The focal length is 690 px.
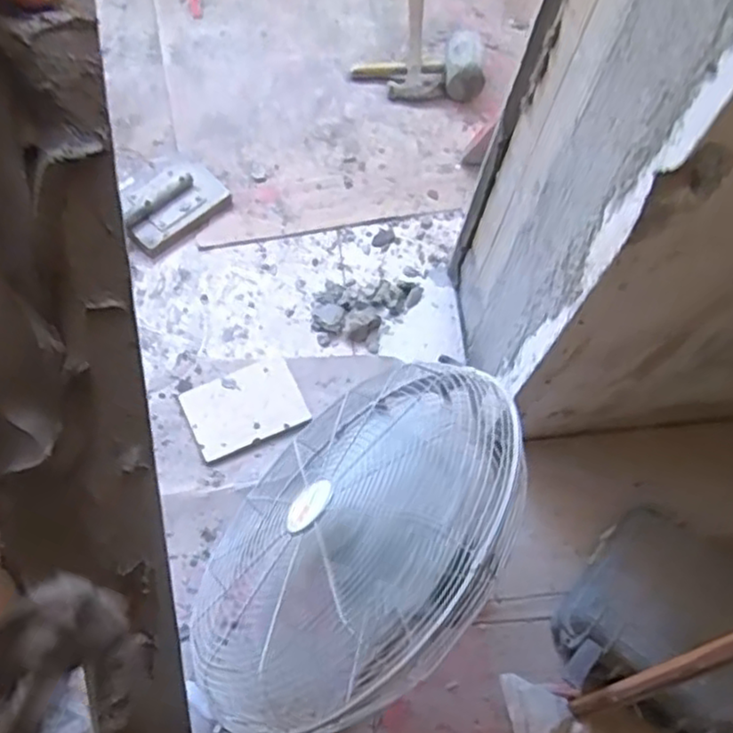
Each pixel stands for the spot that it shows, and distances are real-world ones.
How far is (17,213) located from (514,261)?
690 mm

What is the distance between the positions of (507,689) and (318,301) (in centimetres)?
69.1

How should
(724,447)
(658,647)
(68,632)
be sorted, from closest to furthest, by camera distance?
(68,632), (658,647), (724,447)

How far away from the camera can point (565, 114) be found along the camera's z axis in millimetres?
826

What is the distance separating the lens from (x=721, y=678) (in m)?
0.860

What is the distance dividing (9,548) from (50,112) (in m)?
0.345

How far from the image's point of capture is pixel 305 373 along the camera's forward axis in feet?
3.824

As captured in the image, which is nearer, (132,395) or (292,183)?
(132,395)

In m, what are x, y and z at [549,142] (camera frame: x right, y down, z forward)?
(0.216, -0.266, 0.870)

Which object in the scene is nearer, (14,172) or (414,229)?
(14,172)

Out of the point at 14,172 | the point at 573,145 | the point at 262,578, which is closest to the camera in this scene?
the point at 14,172

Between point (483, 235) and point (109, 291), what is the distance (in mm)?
717

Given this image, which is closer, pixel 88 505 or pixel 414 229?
pixel 88 505

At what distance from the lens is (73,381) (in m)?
0.536

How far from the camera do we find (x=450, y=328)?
4.046 ft

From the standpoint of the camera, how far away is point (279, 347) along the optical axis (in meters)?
1.187

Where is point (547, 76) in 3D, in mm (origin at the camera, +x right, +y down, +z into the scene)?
(210, -337, 858)

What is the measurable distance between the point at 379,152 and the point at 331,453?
25.58 inches

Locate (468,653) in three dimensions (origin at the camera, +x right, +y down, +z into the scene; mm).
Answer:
(148, 421, 992)

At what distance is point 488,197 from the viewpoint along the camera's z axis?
109.5cm

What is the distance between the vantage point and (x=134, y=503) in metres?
0.558

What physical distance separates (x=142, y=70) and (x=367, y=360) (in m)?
0.735

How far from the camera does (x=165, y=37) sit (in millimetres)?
1440
